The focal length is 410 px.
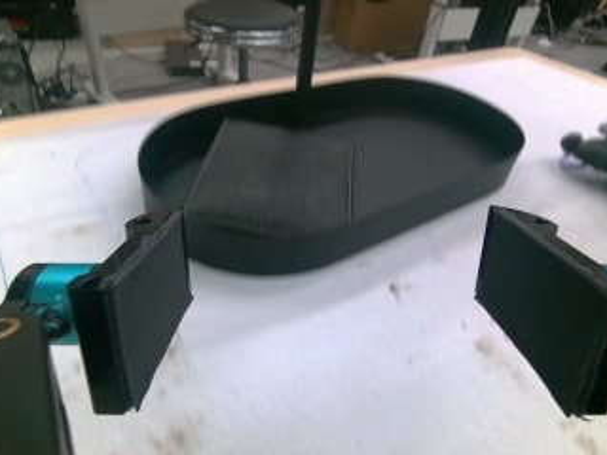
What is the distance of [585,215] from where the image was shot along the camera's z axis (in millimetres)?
295

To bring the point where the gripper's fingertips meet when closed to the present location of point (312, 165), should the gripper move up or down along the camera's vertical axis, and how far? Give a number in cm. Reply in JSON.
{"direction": "up", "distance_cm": 5.1}

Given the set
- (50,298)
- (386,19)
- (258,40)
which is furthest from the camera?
(386,19)

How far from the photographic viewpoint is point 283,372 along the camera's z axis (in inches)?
6.99

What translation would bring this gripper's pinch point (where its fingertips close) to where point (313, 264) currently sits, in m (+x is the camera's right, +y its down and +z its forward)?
(-0.003, 0.012, 0.107)

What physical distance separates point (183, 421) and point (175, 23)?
6.098ft

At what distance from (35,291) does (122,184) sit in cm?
20.4

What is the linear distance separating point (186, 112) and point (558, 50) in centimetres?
358.0

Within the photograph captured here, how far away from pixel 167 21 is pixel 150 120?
1594 mm

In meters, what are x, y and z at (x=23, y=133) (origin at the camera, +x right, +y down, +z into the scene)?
(-0.209, -0.070, 0.302)

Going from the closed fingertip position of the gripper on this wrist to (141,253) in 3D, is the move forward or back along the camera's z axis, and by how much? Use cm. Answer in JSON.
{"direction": "back", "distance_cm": 3.5}

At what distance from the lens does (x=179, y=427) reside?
155 mm

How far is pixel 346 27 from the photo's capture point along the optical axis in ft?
8.385

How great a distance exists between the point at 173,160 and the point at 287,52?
2.368 meters

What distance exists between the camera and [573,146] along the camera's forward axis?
1.081 feet

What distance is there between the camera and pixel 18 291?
3.07 inches

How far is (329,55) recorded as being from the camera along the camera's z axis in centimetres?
250.9

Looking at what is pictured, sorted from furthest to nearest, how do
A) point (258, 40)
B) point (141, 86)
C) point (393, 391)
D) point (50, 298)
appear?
point (141, 86), point (258, 40), point (393, 391), point (50, 298)

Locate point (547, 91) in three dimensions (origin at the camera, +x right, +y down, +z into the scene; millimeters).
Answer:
(289, -161, 490)

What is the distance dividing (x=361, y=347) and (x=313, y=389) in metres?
0.031

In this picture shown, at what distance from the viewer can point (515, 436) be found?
0.166 meters

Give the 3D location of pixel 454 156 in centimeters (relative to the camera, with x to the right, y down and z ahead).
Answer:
(12.5, -5.9, 34.2)

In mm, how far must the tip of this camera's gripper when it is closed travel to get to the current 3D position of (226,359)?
93

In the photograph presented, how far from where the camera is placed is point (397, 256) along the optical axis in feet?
0.791

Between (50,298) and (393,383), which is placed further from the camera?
(393,383)

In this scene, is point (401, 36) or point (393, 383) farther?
point (401, 36)

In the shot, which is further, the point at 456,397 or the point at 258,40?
the point at 258,40
